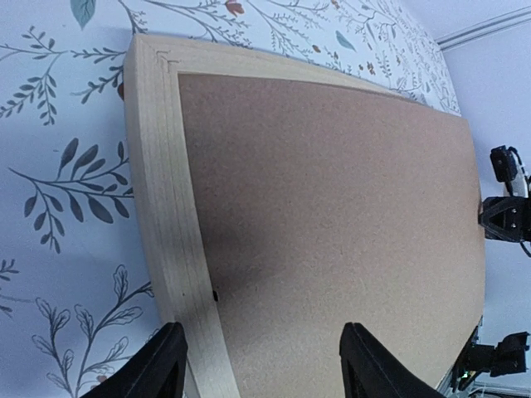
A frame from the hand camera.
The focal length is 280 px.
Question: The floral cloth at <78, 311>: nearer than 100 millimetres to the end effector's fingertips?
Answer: yep

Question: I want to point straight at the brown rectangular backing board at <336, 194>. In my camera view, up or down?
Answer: up

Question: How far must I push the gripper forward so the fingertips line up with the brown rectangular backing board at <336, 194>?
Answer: 82 millimetres

